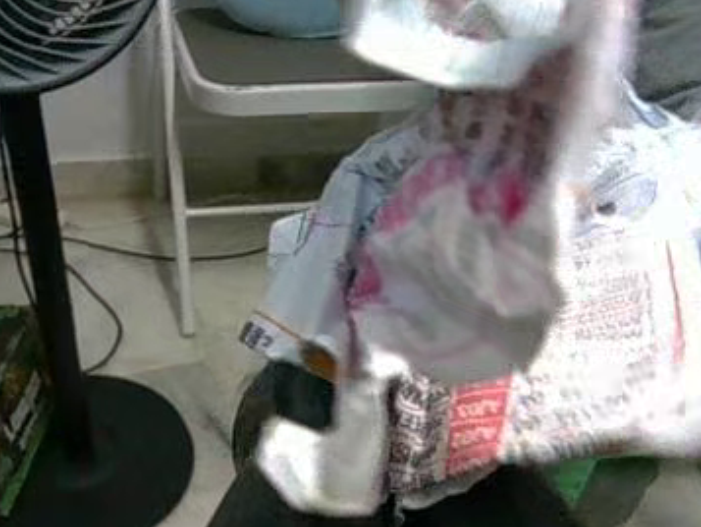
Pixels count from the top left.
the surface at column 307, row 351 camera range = 2.6 inches
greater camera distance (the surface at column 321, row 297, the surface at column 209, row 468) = the surface at column 209, row 468
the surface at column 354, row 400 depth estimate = 2.5 inches
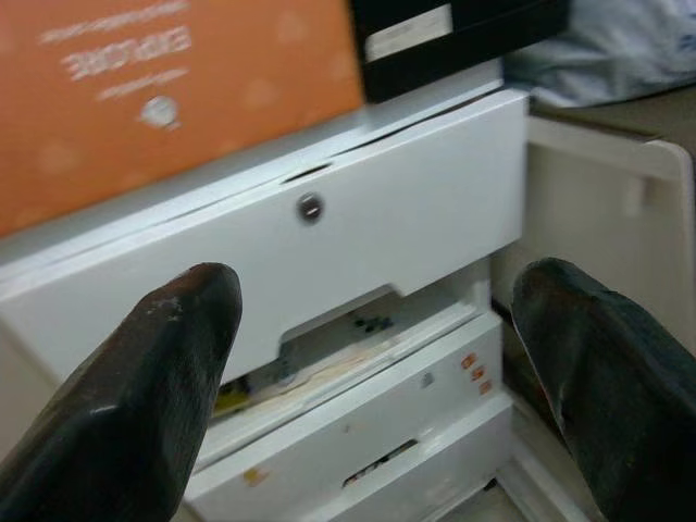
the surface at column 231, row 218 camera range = 11.9 inches
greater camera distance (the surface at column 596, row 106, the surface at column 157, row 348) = the surface at column 596, row 106
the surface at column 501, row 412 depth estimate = 23.8 inches
